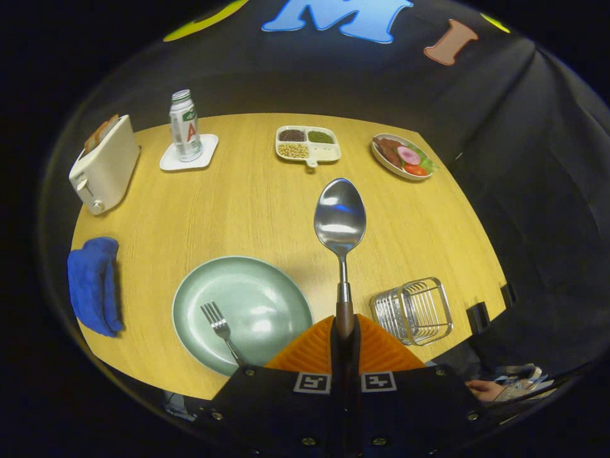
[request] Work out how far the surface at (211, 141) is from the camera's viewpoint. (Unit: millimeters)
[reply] The estimated depth of the surface at (211, 141) from the camera is 457 mm.
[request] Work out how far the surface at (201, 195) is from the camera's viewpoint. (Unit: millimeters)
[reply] The estimated depth of the surface at (201, 195) from the camera is 372 mm.
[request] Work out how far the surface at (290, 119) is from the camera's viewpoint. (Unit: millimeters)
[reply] The estimated depth of the surface at (290, 119) from the camera is 579 mm.
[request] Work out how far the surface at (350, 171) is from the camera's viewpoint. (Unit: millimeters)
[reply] The estimated depth of the surface at (350, 171) from the camera is 481 mm.
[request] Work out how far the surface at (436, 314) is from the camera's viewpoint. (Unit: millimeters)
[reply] The estimated depth of the surface at (436, 314) from the camera is 306 mm.
